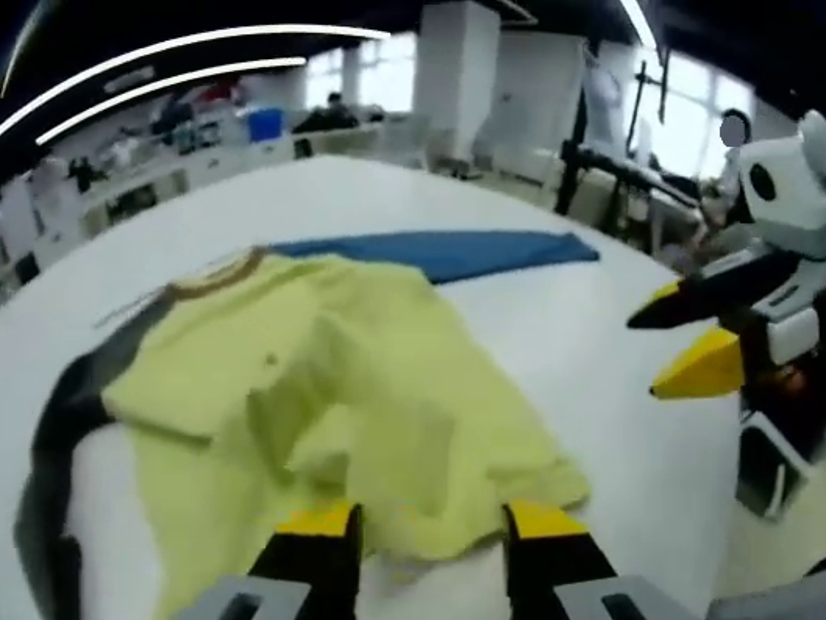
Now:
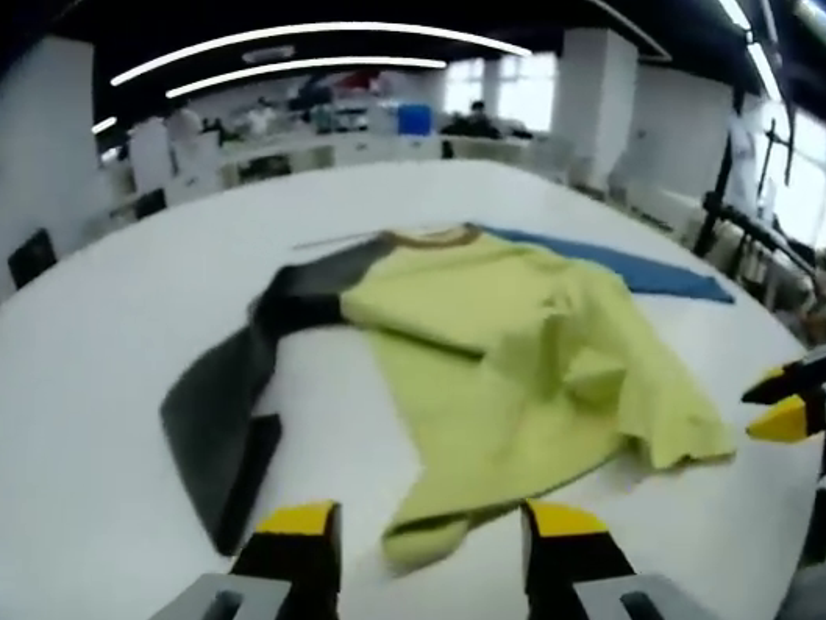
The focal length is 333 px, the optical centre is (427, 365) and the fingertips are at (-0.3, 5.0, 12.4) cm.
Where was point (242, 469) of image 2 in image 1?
[55, 596]
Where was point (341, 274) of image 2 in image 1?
[118, 356]
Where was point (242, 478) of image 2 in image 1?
[59, 604]
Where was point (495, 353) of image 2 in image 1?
[219, 436]
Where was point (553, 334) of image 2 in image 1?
[260, 410]
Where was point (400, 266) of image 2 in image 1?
[170, 330]
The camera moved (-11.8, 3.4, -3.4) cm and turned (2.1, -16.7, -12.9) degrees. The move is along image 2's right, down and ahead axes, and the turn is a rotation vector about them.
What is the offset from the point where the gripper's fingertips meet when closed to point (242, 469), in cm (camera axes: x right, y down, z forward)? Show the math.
In image 1: (55, 596)
Lens distortion: too large to triangulate
Estimated depth ≈ 14.7 cm
Right of the camera ≈ -9.6 cm
Down from the camera ≈ 5.4 cm
Offset = (right, down, depth) − fingertips = (-9.6, 5.4, 14.7) − (-0.3, 5.0, 12.4) = (-9.3, 0.4, 2.3) cm
Between the fingers? no
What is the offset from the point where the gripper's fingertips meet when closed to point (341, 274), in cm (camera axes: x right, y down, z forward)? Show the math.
In image 1: (118, 356)
Lens distortion: too large to triangulate
Estimated depth ≈ 30.4 cm
Right of the camera ≈ -8.3 cm
Down from the camera ≈ -8.8 cm
Offset = (right, down, depth) − fingertips = (-8.3, -8.8, 30.4) − (-0.3, 5.0, 12.4) = (-8.0, -13.8, 18.0) cm
Between the fingers? no
